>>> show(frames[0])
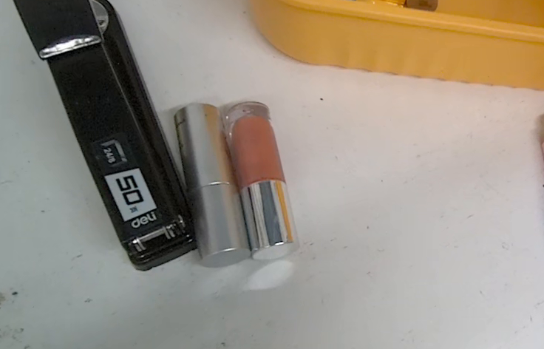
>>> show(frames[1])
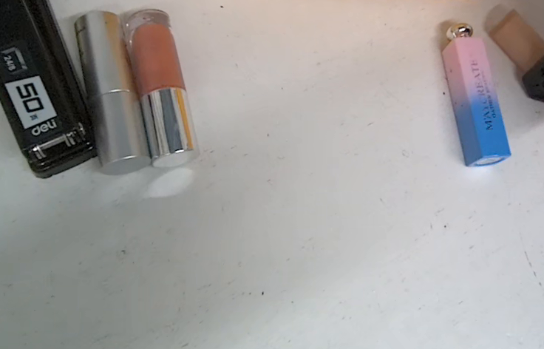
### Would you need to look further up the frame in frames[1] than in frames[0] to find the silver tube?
yes

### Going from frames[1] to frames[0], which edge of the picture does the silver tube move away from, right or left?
left

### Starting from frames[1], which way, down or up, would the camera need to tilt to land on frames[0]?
up

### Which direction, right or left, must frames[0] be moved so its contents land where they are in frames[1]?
left

